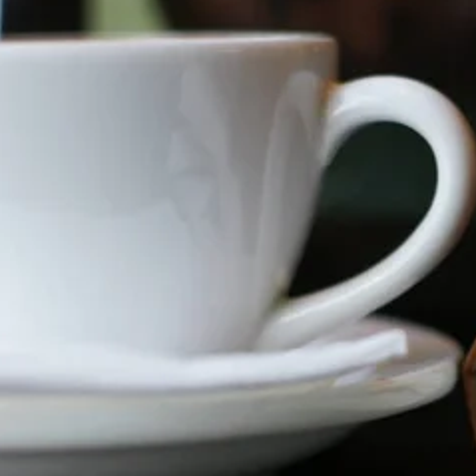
| the cup handle @ column 423, row 236 size along longest axis (millimeters) | 50 |
| the cup handle @ column 423, row 236 - width (millimeters) | 27 |
| the cup handle @ column 423, row 236 observed depth (millimeters) | 417 |
